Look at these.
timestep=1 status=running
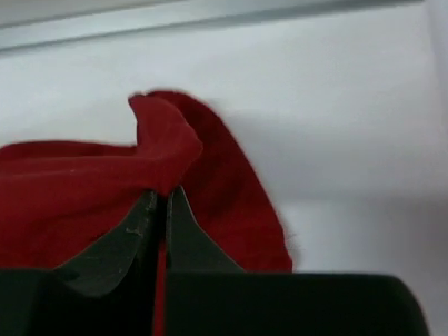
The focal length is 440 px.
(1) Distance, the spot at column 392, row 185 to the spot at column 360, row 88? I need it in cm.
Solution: 7.2 cm
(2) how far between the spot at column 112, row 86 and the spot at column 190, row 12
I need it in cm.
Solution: 8.9 cm
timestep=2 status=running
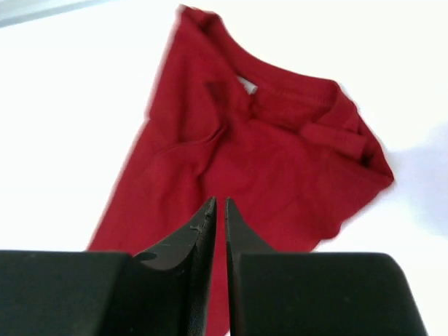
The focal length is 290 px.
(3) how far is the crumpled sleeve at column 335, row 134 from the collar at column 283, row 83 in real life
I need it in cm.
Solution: 7.0 cm
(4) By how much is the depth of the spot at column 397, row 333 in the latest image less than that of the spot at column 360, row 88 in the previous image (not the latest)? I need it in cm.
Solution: 29.5 cm
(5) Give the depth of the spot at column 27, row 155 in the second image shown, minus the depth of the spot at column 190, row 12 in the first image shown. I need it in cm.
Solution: 6.1 cm
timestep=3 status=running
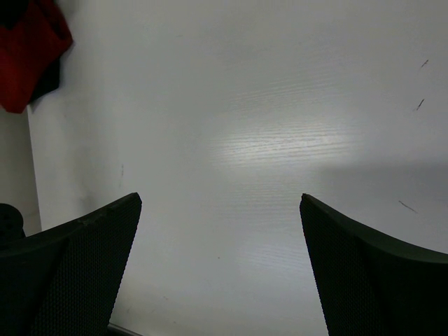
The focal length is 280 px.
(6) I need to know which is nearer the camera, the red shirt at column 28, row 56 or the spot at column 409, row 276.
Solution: The spot at column 409, row 276
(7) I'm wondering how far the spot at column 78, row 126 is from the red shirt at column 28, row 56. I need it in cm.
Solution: 15.6 cm
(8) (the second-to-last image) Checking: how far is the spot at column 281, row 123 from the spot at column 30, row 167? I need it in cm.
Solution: 36.4 cm
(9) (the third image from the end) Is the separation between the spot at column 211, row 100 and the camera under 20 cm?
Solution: Nope
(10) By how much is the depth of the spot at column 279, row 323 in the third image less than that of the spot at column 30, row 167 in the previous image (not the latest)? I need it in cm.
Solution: 6.3 cm
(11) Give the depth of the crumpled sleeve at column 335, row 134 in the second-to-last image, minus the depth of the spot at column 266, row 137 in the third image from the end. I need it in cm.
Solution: -6.6 cm
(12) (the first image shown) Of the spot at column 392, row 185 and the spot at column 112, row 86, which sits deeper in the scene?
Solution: The spot at column 112, row 86
